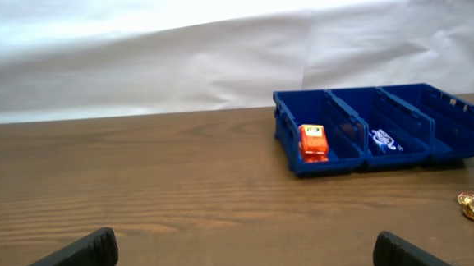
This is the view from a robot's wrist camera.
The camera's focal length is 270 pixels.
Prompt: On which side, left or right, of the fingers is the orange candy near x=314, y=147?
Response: Right

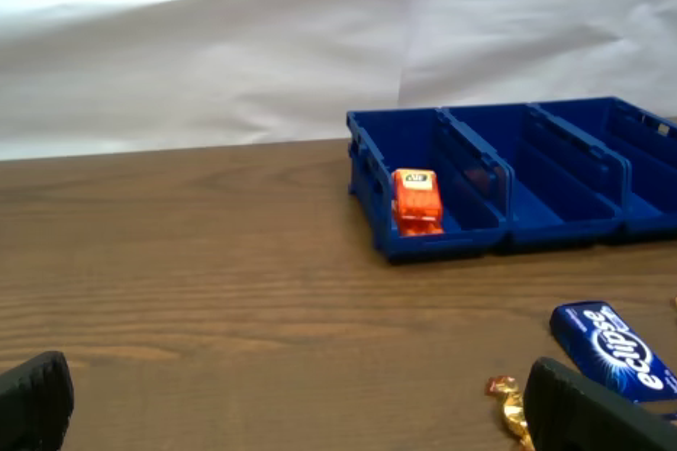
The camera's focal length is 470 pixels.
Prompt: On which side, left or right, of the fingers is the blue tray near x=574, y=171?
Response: Right

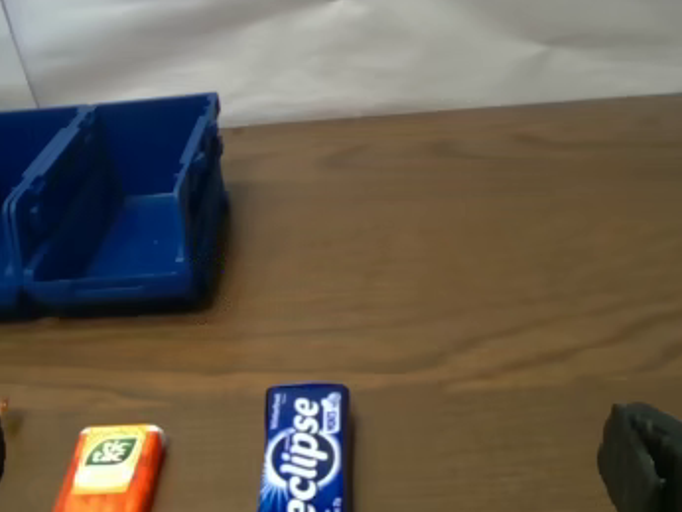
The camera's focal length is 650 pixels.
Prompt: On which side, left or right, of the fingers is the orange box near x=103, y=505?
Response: Left

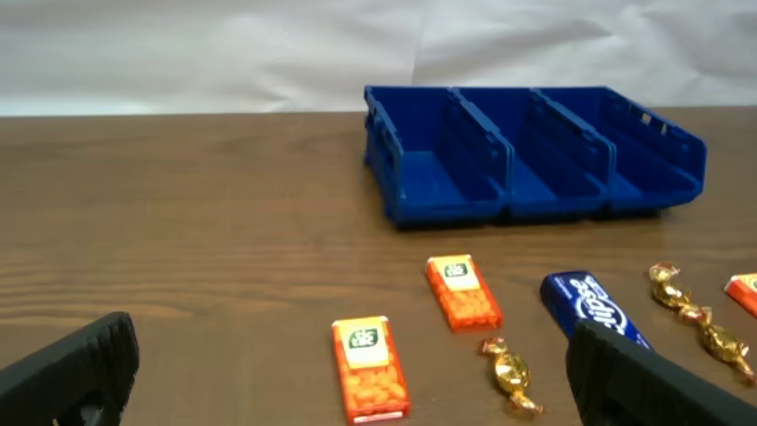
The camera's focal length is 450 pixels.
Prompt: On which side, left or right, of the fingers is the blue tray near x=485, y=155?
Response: Right

